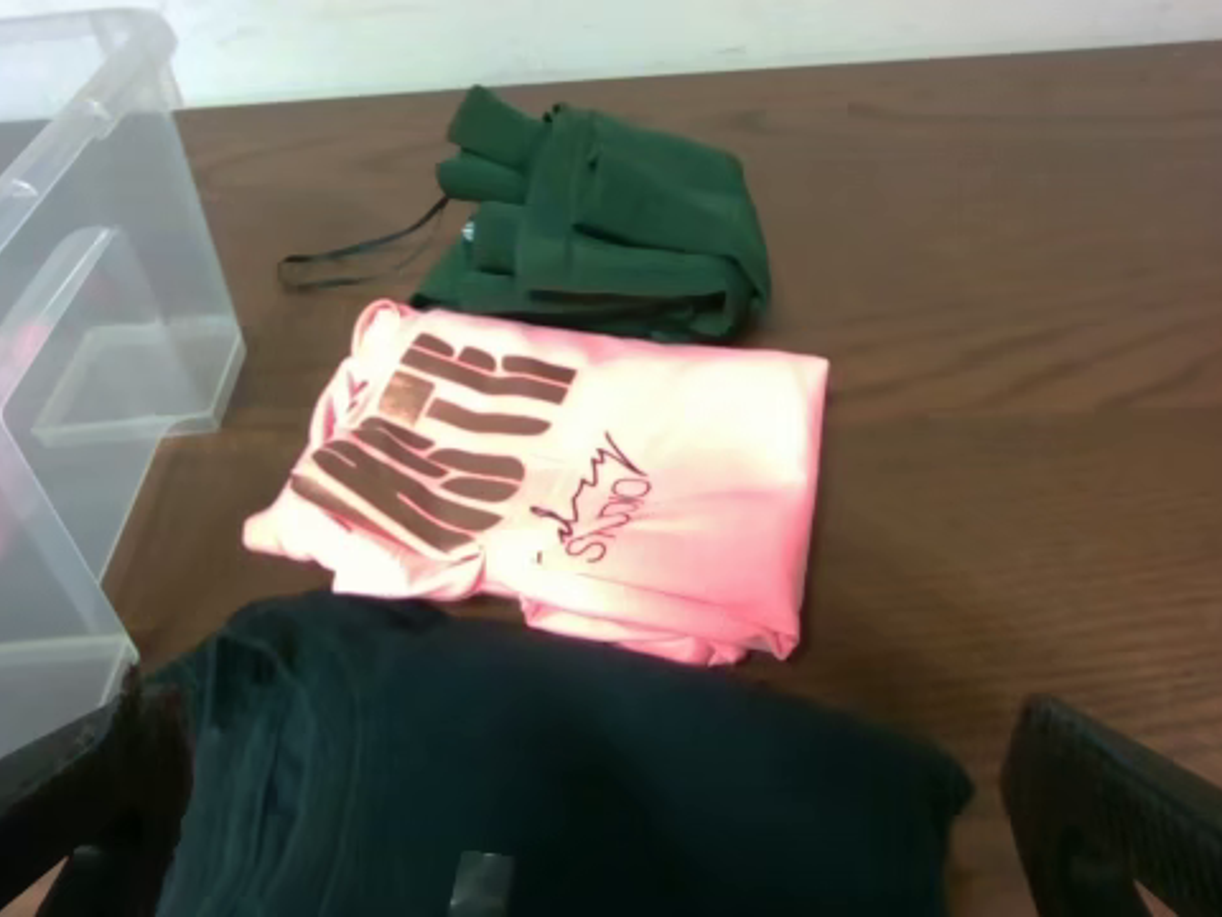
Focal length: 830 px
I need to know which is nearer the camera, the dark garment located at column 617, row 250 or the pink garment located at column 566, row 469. The pink garment.
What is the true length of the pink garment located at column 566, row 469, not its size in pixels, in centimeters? About 16.3 cm.
